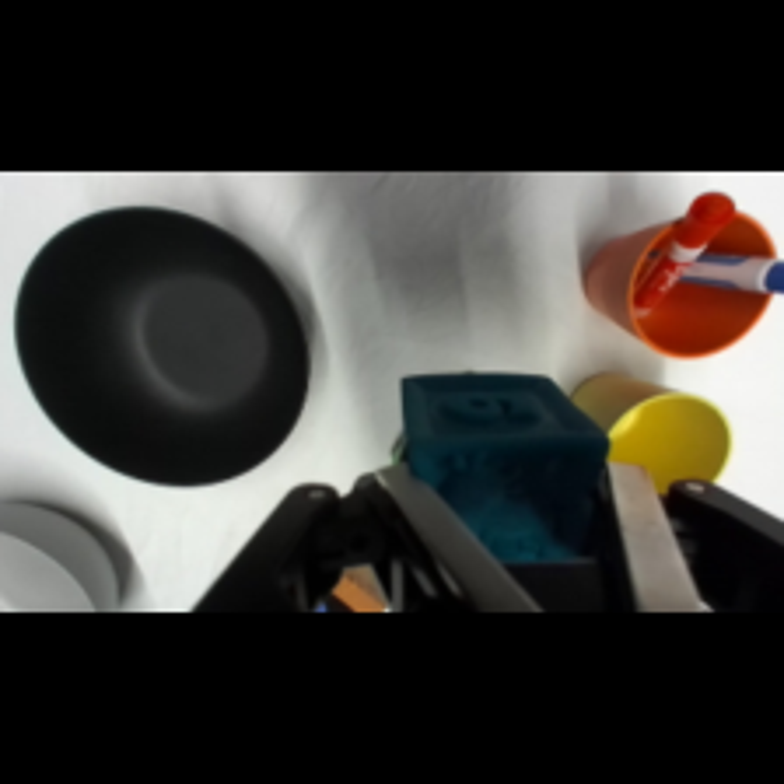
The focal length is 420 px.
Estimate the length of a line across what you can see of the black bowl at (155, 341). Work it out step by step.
Real span ~ 16.9 cm
Opposite edges: (162, 211), (162, 481)
Apparent span = 481 - 211 = 270 px
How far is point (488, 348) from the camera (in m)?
0.319
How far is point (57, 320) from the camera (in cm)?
26.7
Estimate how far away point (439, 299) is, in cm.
30.9
